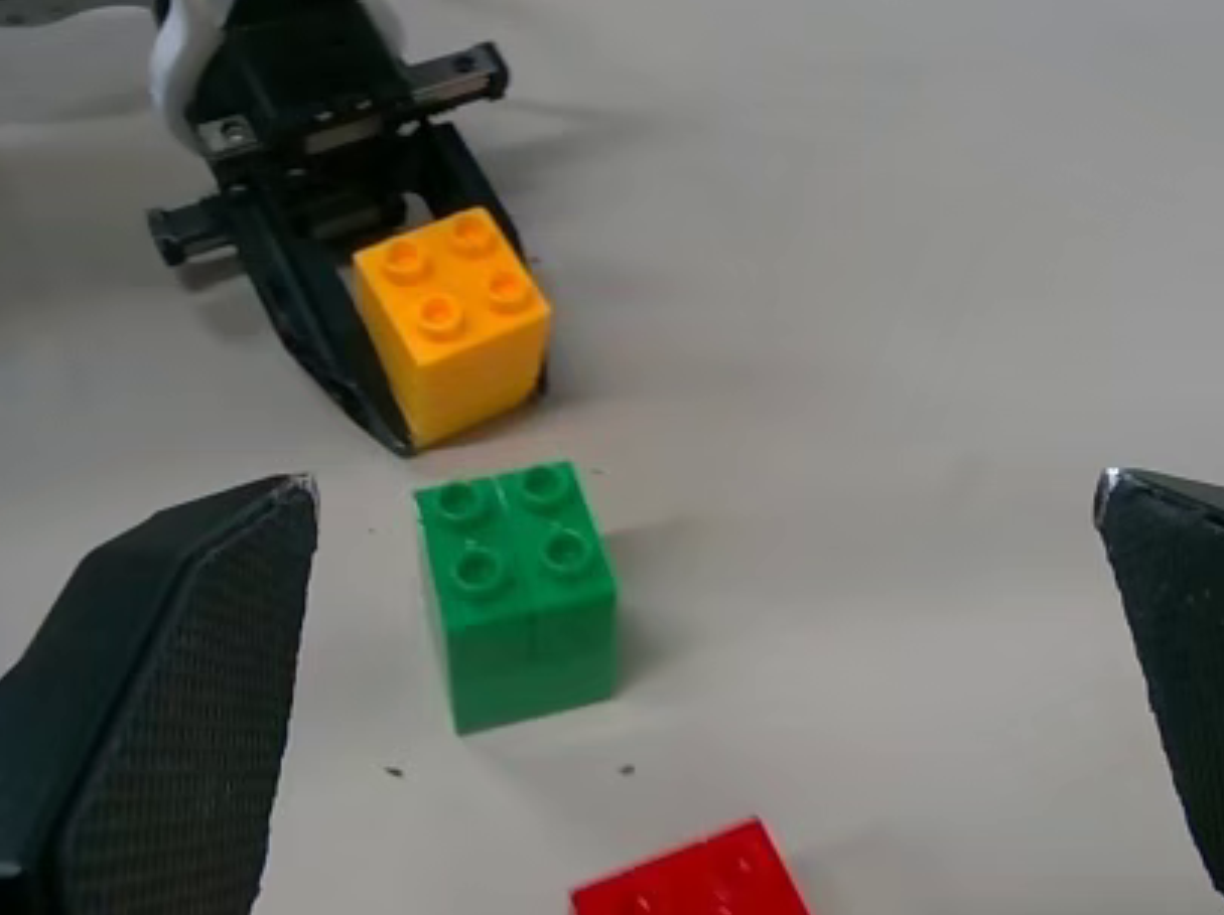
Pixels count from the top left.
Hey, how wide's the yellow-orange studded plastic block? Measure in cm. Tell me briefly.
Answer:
Looks like 3.8 cm.
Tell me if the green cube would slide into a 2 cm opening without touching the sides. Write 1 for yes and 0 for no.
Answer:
0
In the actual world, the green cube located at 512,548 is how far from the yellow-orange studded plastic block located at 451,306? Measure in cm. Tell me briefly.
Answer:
About 6.0 cm apart.
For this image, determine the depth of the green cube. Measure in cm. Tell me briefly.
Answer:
It's roughly 21.8 cm from the lens.
